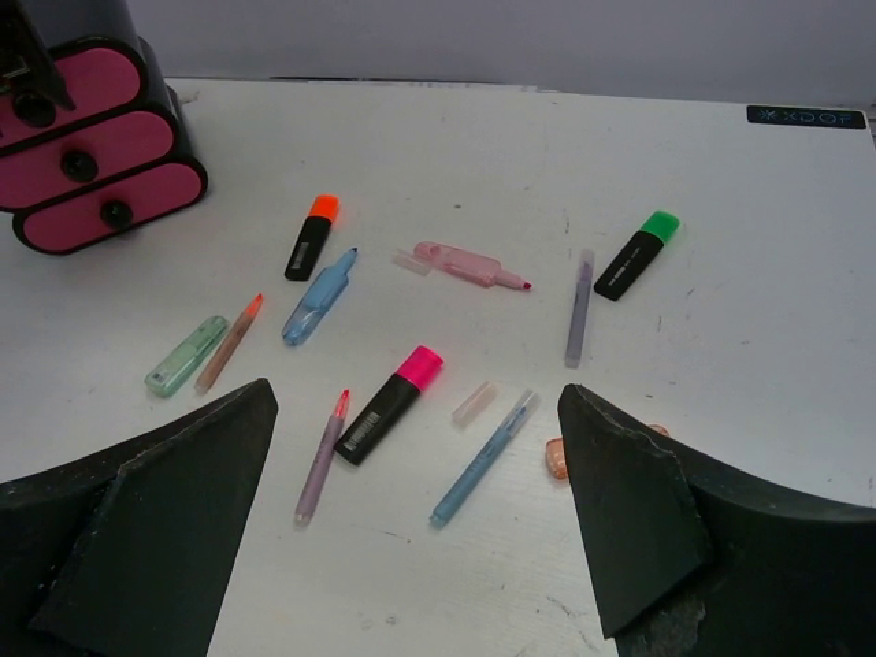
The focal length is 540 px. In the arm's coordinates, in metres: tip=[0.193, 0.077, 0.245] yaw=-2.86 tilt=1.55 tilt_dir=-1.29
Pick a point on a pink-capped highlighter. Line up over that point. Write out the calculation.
Pink-capped highlighter: at (467, 266)
Where the gripper would land: (479, 593)
Gap right in the picture ≈ 0.001 m
Gap up in the picture ≈ 0.267 m
Picture right, in the arm's axes = (cos(yaw), sin(yaw)) = (cos(-2.86), sin(-2.86)) = (-0.961, -0.278)
Picture up, in the arm's axes = (-sin(yaw), cos(yaw)) = (0.278, -0.961)
Move = gap right × picture right + gap up × picture up = 0.001 × (-0.961, -0.278) + 0.267 × (0.278, -0.961) = (0.073, -0.257) m
Target = tip + move = (0.193, 0.077) + (0.073, -0.257) = (0.266, -0.180) m
Distance to move = √(0.073² + (-0.257)²) = 0.267 m
Lined up to begin with (within 0.02 m)? 0.267 ≥ 0.02, so no
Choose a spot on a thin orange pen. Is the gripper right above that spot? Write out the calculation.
Thin orange pen: at (221, 359)
Where the gripper would land: (479, 593)
Gap right in the picture ≈ -0.214 m
Gap up in the picture ≈ 0.189 m
Picture right, in the arm's axes = (cos(yaw), sin(yaw)) = (cos(-2.86), sin(-2.86)) = (-0.961, -0.278)
Picture up, in the arm's axes = (-sin(yaw), cos(yaw)) = (0.278, -0.961)
Move = gap right × picture right + gap up × picture up = -0.214 × (-0.961, -0.278) + 0.189 × (0.278, -0.961) = (0.258, -0.122) m
Target = tip + move = (0.193, 0.077) + (0.258, -0.122) = (0.451, -0.045) m
Distance to move = √(0.258² + (-0.122)²) = 0.285 m
Lined up (within 0.02 m)? 0.285 ≥ 0.02, so no
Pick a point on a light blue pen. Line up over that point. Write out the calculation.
Light blue pen: at (524, 407)
Where the gripper would land: (479, 593)
Gap right in the picture ≈ 0.040 m
Gap up in the picture ≈ 0.127 m
Picture right, in the arm's axes = (cos(yaw), sin(yaw)) = (cos(-2.86), sin(-2.86)) = (-0.961, -0.278)
Picture up, in the arm's axes = (-sin(yaw), cos(yaw)) = (0.278, -0.961)
Move = gap right × picture right + gap up × picture up = 0.040 × (-0.961, -0.278) + 0.127 × (0.278, -0.961) = (-0.003, -0.133) m
Target = tip + move = (0.193, 0.077) + (-0.003, -0.133) = (0.190, -0.056) m
Distance to move = √((-0.003)² + (-0.133)²) = 0.133 m
Lined up to begin with (within 0.02 m)? 0.133 ≥ 0.02, so no
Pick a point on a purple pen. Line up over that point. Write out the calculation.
Purple pen: at (308, 500)
Where the gripper would land: (479, 593)
Gap right in the picture ≈ -0.117 m
Gap up in the picture ≈ 0.063 m
Picture right, in the arm's axes = (cos(yaw), sin(yaw)) = (cos(-2.86), sin(-2.86)) = (-0.961, -0.278)
Picture up, in the arm's axes = (-sin(yaw), cos(yaw)) = (0.278, -0.961)
Move = gap right × picture right + gap up × picture up = -0.117 × (-0.961, -0.278) + 0.063 × (0.278, -0.961) = (0.130, -0.028) m
Target = tip + move = (0.193, 0.077) + (0.130, -0.028) = (0.323, 0.049) m
Distance to move = √(0.130² + (-0.028)²) = 0.133 m
Lined up to begin with (within 0.02 m)? 0.133 ≥ 0.02, so no
